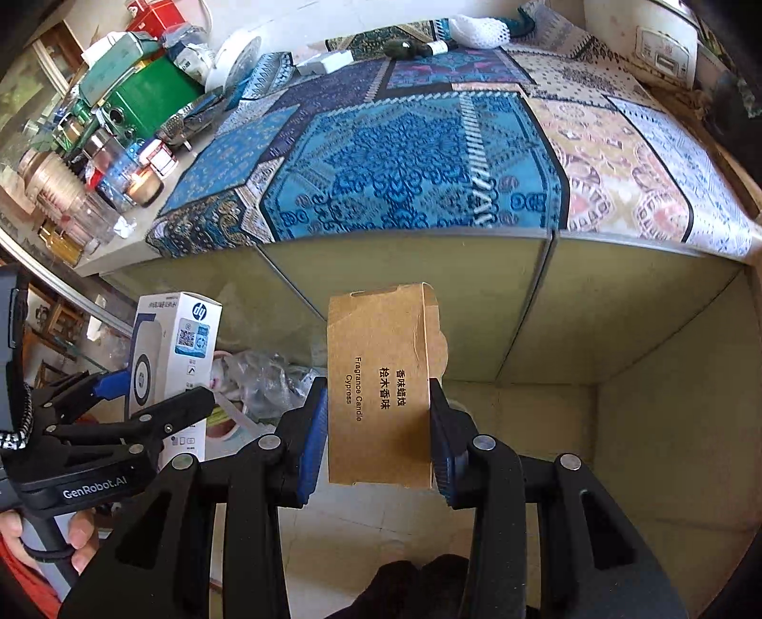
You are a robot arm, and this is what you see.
the brown carton grip opening: 1.5 inches.
camera depth of the brown carton: 4.4 inches.
